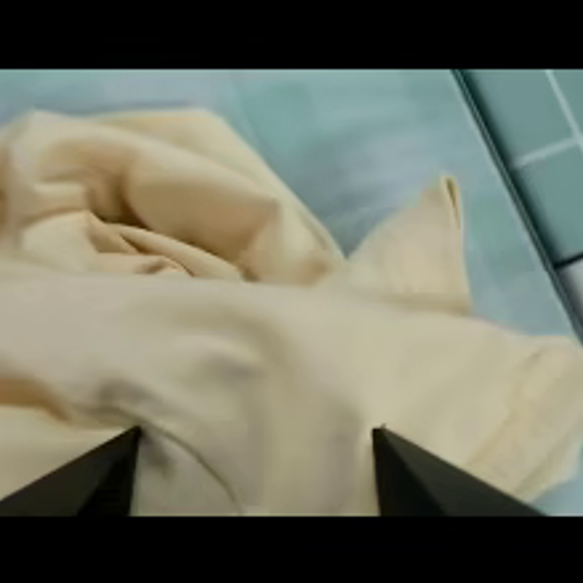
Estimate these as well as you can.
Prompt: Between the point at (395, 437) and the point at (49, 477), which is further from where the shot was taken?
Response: the point at (395, 437)

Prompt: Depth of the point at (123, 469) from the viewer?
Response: 170 mm

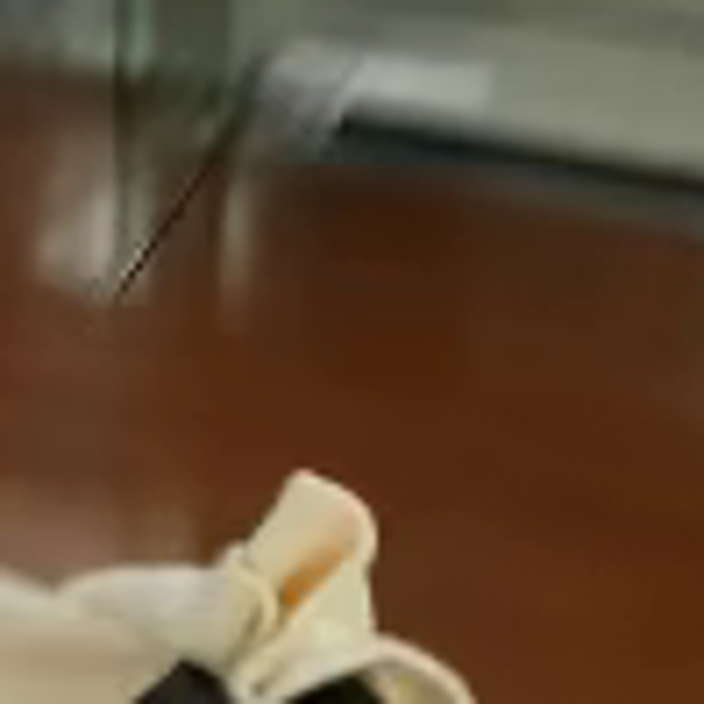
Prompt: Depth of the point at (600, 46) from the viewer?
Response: 2227 mm

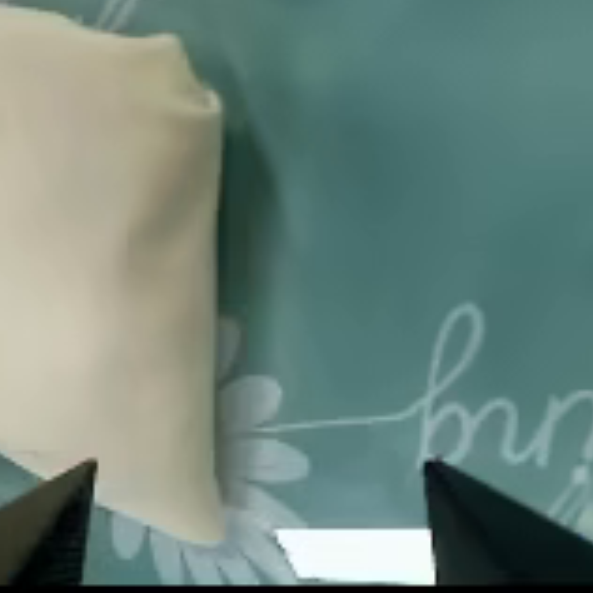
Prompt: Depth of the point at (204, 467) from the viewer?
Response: 240 mm

